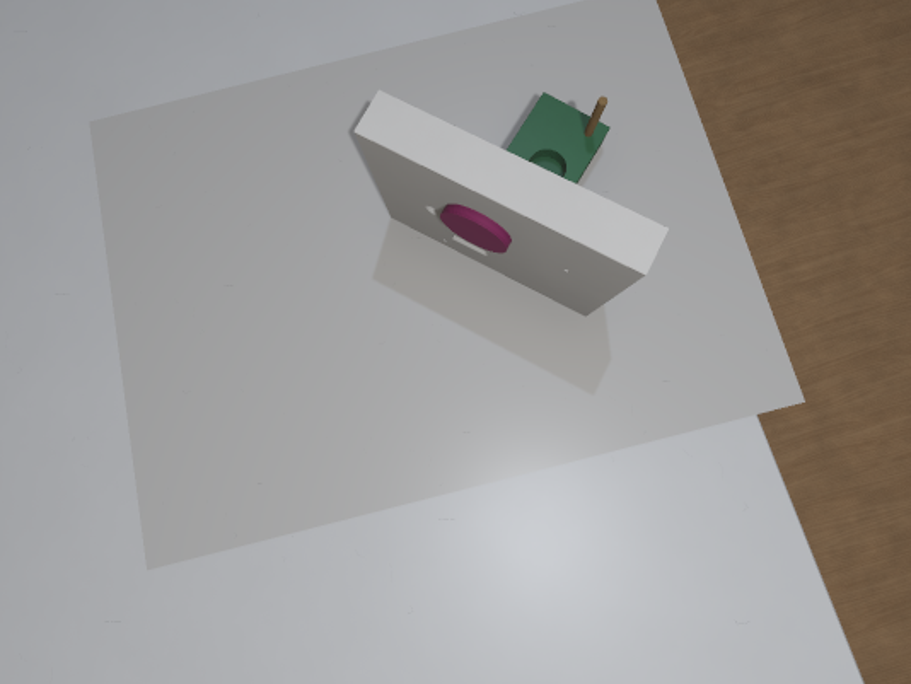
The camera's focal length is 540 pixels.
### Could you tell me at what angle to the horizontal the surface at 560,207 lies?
~0°

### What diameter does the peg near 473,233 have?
~5 centimetres

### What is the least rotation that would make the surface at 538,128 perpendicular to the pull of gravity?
~0°

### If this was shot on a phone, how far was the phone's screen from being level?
~6°

